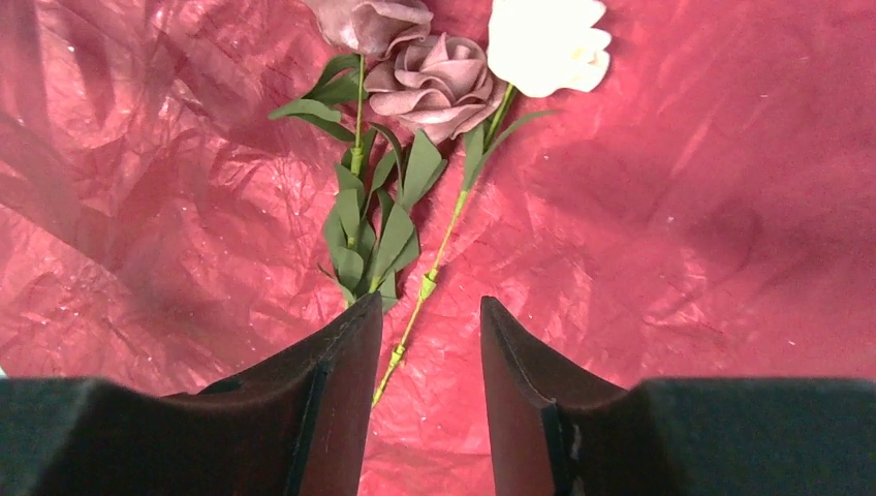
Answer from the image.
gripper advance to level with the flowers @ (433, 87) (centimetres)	7.2
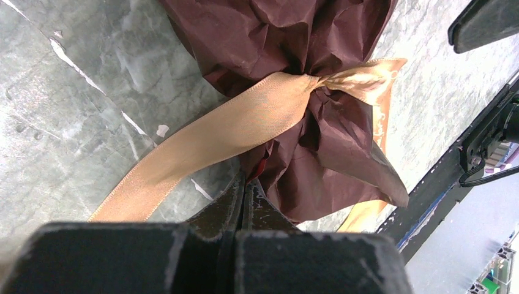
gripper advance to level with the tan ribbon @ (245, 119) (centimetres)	1.0
